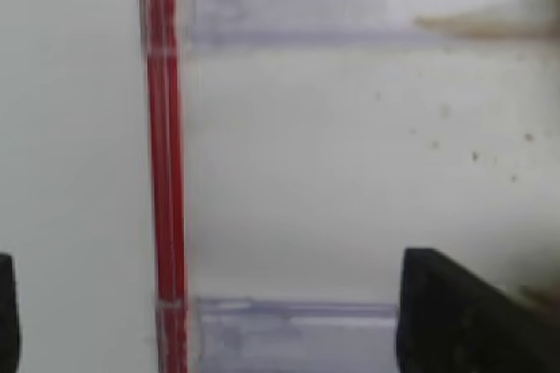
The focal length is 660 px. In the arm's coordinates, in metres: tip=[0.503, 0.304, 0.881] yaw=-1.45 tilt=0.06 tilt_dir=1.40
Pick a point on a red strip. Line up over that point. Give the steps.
Red strip: at (161, 149)
Where the gripper would land: (223, 110)
Gap right in the image ≈ -0.022 m
Gap up in the image ≈ -0.014 m
Image right, in the arm's axes = (cos(yaw), sin(yaw)) = (cos(-1.45), sin(-1.45)) = (0.121, -0.993)
Image up, in the arm's axes = (-sin(yaw), cos(yaw)) = (0.993, 0.121)
Move = gap right × image right + gap up × image up = -0.022 × (0.121, -0.993) + (-0.014) × (0.993, 0.121) = (-0.017, 0.020) m
Goal = tip + move = (0.503, 0.304) + (-0.017, 0.020) = (0.486, 0.324) m
Distance to move = √((-0.017)² + 0.020²) = 0.026 m
Lined up before moving (within 0.02 m)? 0.026 ≥ 0.02, so no
